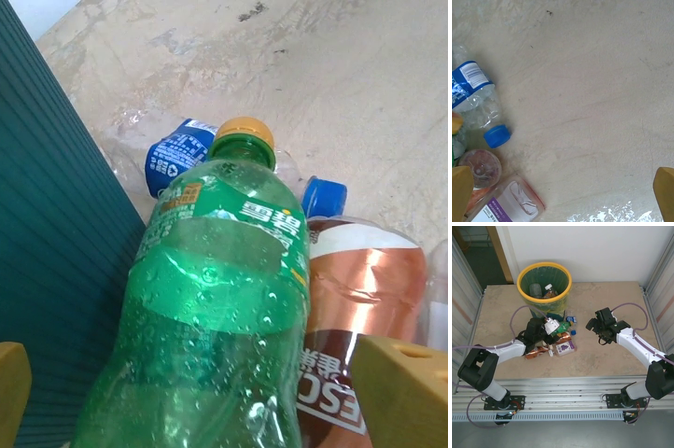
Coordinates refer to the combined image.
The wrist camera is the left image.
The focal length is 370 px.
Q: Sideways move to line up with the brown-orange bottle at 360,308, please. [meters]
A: right by 0.063 m
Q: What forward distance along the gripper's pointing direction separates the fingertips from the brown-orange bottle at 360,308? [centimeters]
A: about 3.5 cm
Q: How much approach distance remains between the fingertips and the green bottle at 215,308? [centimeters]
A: about 1.0 cm
